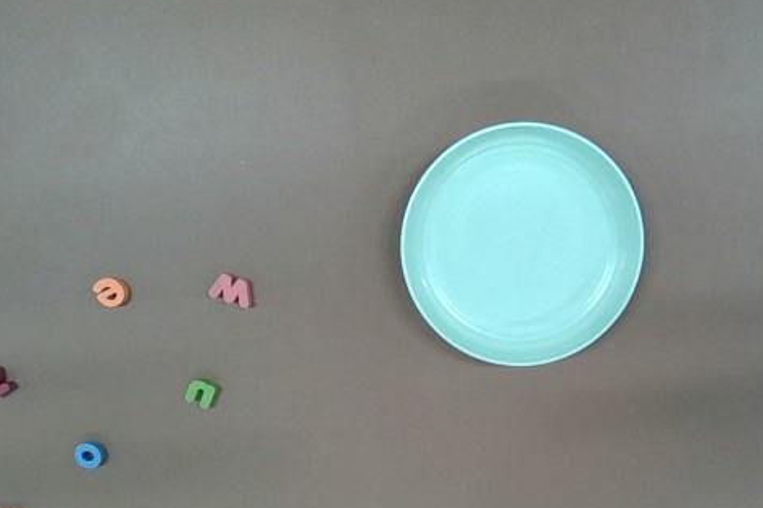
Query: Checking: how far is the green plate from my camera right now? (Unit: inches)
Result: 20.9
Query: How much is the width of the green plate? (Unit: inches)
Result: 7.9
